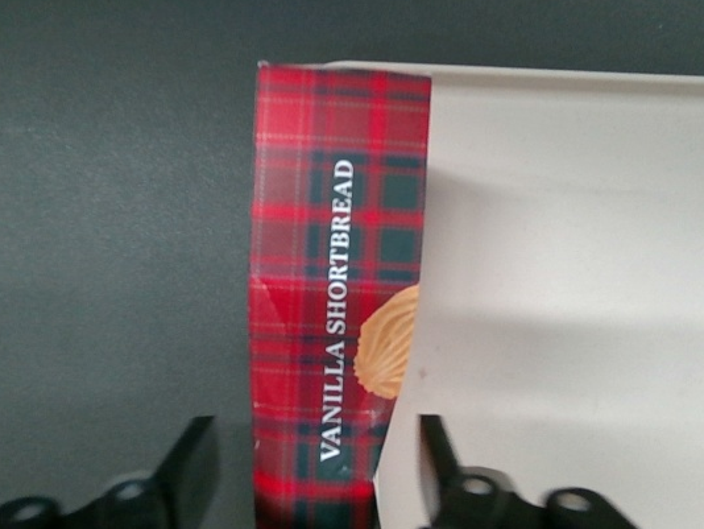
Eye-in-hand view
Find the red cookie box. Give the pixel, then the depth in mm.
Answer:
327,286, 127 mm
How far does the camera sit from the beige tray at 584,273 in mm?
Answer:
226 mm
